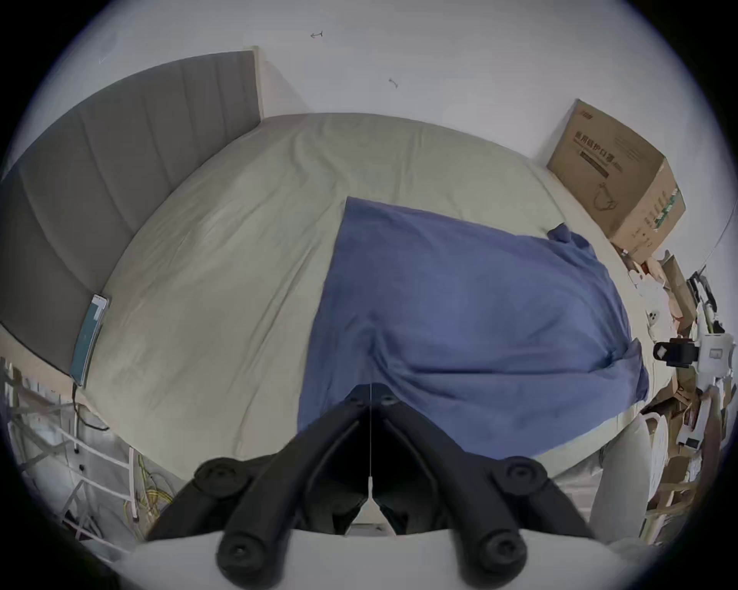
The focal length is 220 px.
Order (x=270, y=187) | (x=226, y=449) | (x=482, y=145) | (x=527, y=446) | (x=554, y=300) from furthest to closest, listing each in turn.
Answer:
(x=482, y=145) → (x=270, y=187) → (x=554, y=300) → (x=527, y=446) → (x=226, y=449)

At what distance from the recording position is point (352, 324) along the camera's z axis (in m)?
0.219

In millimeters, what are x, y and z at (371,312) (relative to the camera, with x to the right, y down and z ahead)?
(2, 18, 229)

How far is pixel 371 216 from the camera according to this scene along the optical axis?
0.318m

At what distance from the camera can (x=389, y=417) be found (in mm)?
77

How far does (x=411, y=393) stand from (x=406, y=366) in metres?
0.027

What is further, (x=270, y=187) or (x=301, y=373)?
(x=270, y=187)

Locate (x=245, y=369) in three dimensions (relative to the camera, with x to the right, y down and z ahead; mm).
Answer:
(-120, 71, 182)

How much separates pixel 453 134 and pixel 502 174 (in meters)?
0.360

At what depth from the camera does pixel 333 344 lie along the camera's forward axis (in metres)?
0.206

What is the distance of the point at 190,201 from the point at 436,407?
0.551 meters

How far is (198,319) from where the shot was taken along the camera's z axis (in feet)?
0.664

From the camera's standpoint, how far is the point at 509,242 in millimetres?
327

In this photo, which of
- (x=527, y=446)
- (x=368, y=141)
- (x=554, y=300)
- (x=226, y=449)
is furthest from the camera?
(x=368, y=141)

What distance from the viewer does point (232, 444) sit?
140 mm

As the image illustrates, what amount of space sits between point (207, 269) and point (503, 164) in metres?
0.885

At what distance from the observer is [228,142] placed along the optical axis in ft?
1.711

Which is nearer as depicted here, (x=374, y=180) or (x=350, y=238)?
(x=350, y=238)

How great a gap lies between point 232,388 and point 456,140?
3.071 feet

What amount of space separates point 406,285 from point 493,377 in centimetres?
14.5

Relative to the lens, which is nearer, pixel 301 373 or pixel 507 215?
pixel 301 373

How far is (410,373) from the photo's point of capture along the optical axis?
197 millimetres

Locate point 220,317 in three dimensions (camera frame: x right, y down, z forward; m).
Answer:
(-0.167, 0.024, 0.208)
